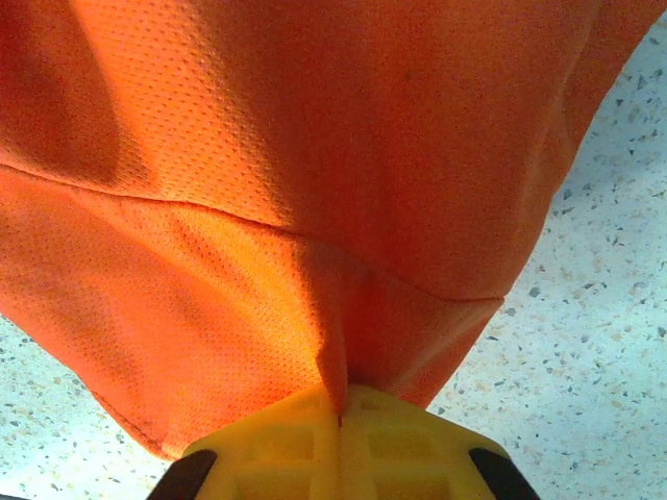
Is the orange fabric at (314, 207) in excess of 20 cm from the lens? Answer yes or no.
no
For this image, determine the depth of the surface at (110, 454).
16.4 cm from the camera.
Does the surface at (73, 300) appear closer to the camera than the surface at (346, 366) in this picture? Answer yes or no.
no
i need the depth for the surface at (153, 283)
Depth: 11.1 cm.
